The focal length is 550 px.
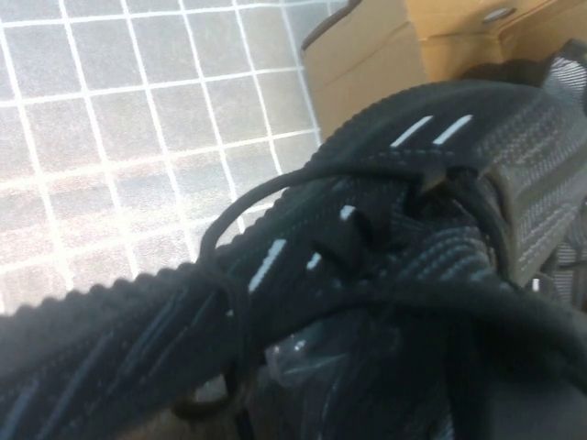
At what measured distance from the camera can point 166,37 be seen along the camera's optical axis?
38.0 cm

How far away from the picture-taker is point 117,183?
355 millimetres

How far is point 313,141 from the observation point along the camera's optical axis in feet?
1.374

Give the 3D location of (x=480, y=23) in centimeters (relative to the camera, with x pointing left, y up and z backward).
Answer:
(-15.8, 16.6, -45.4)

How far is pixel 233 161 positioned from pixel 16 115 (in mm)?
138

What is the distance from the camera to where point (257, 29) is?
410 mm

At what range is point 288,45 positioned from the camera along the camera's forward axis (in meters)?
0.420

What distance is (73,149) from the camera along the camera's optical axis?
1.137 ft

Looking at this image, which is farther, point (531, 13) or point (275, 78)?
point (531, 13)

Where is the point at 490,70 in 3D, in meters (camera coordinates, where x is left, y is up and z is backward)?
(-0.164, 0.126, -0.448)

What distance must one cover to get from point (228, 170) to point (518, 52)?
0.281 meters

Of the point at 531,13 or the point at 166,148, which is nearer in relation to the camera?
the point at 166,148

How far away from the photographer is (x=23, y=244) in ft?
1.080

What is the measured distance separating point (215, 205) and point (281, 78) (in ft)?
0.365

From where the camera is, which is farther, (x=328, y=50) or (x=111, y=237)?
(x=328, y=50)

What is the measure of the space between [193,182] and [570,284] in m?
0.295

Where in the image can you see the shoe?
(367, 274)

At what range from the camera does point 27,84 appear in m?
0.340
